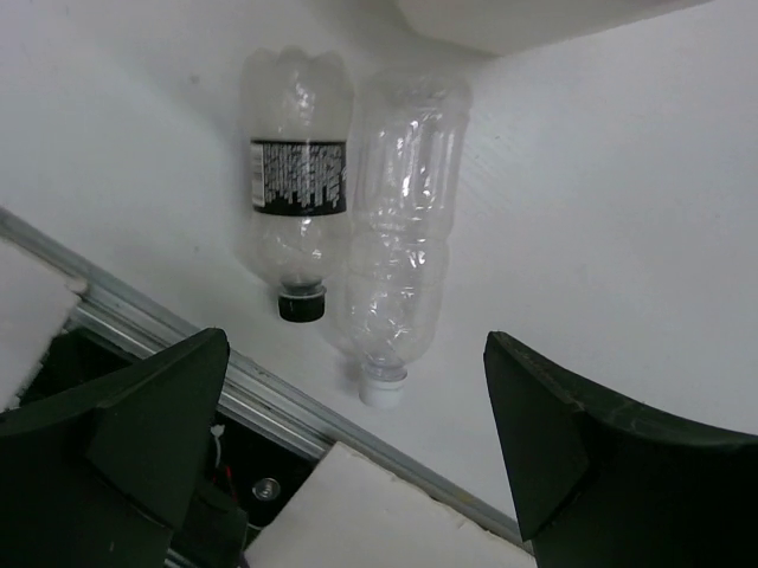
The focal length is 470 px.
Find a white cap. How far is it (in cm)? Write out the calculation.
Pixel: (377, 393)
Endpoints: (360, 389), (400, 395)
Apparent size = √((400 - 360)² + (395 - 389)²) = 40 px
Physical size ≈ 2.8 cm
Distance from the camera = focal length · physical size / apparent size = 470 · 2.8 / 40 = 32.9 cm
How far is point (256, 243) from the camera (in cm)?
27.9
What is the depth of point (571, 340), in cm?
37.3
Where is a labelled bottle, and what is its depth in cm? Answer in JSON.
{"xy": [299, 95], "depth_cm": 24.5}
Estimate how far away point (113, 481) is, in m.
0.085
